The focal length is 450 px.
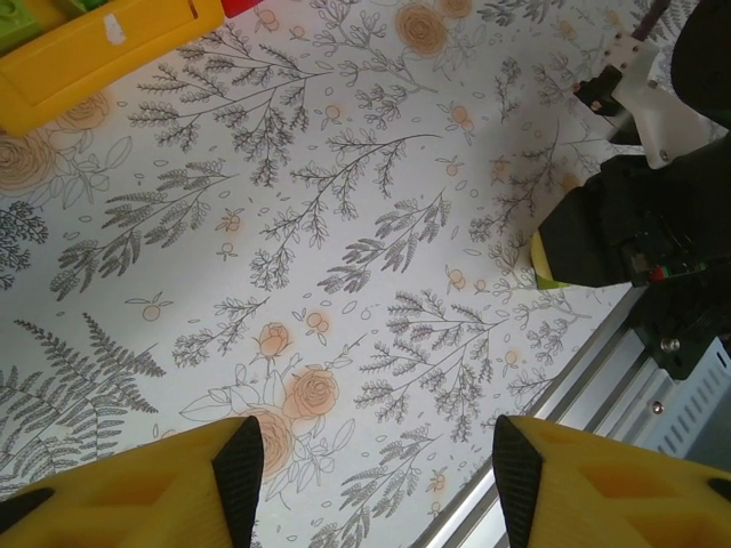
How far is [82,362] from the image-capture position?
219 millimetres

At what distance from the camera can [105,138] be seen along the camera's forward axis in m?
0.234

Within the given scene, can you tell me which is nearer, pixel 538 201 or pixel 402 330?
pixel 402 330

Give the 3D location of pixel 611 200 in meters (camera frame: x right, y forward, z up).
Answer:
(0.126, 0.230, 0.039)

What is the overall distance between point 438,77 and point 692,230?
0.613 ft

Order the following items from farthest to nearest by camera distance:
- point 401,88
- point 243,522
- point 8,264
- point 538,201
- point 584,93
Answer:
point 538,201 → point 401,88 → point 584,93 → point 8,264 → point 243,522

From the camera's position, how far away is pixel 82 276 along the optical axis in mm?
223

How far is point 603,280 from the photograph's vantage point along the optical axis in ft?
0.805

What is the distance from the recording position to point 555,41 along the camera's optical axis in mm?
356

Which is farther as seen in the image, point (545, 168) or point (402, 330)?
point (545, 168)

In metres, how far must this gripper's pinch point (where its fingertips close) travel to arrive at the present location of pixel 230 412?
0.171

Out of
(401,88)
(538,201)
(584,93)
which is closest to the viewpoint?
(584,93)

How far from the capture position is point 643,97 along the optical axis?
0.237m

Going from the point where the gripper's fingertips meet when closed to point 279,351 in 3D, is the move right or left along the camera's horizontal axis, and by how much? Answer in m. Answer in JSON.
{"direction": "left", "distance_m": 0.053}

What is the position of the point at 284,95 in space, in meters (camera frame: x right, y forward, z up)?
(-0.052, 0.271, 0.110)

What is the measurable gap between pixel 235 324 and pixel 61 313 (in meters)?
0.084

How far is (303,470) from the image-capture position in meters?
0.251

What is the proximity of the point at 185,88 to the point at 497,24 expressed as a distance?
235 millimetres

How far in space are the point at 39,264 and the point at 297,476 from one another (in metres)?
0.173

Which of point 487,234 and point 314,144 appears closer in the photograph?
point 314,144

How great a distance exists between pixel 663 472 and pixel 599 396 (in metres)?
0.302

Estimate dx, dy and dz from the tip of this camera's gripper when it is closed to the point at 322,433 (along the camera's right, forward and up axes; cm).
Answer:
(-2.9, 16.3, -5.7)

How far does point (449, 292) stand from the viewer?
0.296m

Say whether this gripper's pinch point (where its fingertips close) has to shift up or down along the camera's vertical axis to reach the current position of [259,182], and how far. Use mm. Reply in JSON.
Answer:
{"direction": "up", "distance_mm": 88}

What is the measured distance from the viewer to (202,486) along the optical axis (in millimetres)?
65

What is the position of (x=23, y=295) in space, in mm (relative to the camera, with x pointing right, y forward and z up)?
(-168, 213, -10)

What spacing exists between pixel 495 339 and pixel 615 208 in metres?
0.117
